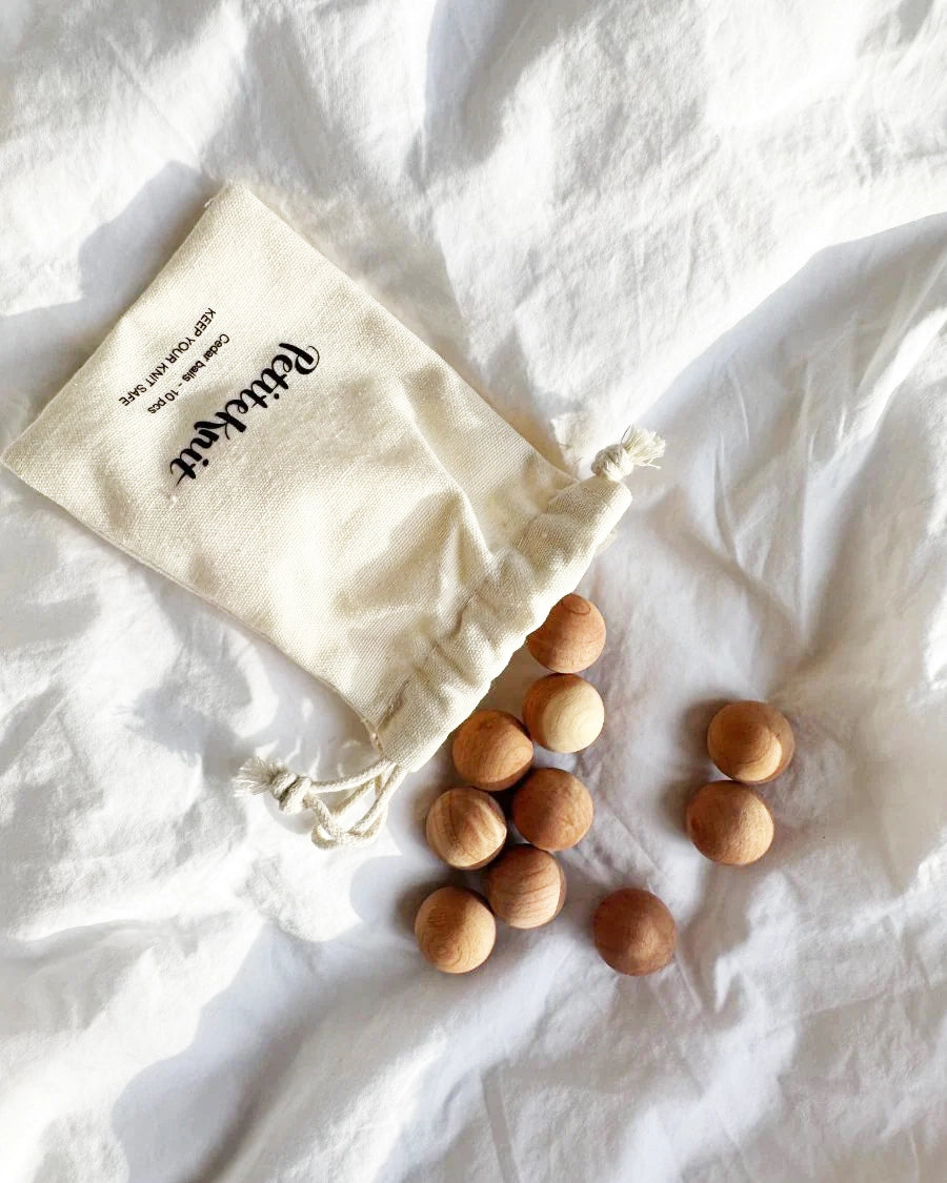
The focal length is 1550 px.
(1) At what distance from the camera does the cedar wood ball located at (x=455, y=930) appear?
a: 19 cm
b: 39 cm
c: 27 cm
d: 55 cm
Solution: b
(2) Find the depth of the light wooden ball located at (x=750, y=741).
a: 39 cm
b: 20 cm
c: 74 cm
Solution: a
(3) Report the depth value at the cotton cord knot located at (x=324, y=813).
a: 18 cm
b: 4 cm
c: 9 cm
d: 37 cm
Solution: d
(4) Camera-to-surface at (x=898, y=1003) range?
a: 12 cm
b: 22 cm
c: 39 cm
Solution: c
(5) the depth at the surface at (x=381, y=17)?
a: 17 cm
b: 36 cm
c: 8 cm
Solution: b
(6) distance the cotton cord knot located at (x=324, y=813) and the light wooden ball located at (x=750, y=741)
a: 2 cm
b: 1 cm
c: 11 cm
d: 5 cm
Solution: c
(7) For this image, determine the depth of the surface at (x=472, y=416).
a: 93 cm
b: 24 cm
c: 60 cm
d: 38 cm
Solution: d
